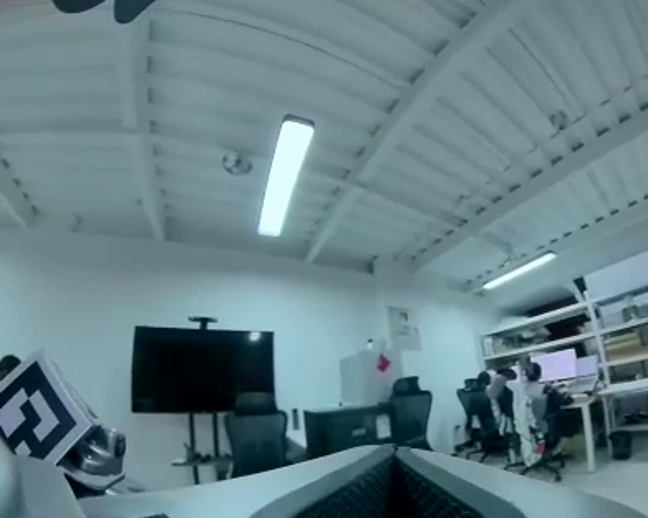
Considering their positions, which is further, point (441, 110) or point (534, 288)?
point (534, 288)

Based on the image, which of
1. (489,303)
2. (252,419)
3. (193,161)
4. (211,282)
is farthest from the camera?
(489,303)

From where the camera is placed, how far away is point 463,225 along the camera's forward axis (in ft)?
14.087

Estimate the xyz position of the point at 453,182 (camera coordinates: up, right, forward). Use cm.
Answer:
(123.9, 187.9, 348.1)

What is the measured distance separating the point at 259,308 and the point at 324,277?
57.47 inches

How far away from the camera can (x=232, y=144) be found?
10.159ft

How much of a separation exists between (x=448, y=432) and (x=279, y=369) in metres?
3.797

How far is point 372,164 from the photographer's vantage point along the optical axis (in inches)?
118.19

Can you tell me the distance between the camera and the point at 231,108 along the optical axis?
2.661 metres

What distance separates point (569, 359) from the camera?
3143 millimetres

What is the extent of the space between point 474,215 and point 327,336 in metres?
3.560

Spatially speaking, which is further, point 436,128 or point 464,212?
point 464,212

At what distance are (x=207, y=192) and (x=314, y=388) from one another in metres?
3.512

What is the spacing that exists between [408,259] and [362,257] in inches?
44.78

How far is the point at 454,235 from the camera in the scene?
4595 mm

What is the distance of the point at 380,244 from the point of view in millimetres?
5178

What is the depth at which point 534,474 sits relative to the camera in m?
1.918

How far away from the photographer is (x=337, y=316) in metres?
4.750

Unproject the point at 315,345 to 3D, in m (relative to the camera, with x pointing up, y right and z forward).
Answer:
(-1.521, -0.185, 4.306)

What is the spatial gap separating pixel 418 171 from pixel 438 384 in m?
4.246

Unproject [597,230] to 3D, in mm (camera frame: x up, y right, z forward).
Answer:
(1057, 5832, 3581)

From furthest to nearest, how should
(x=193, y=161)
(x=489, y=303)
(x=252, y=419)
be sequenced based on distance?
(x=489, y=303) → (x=193, y=161) → (x=252, y=419)

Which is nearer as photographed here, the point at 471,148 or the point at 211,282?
the point at 471,148
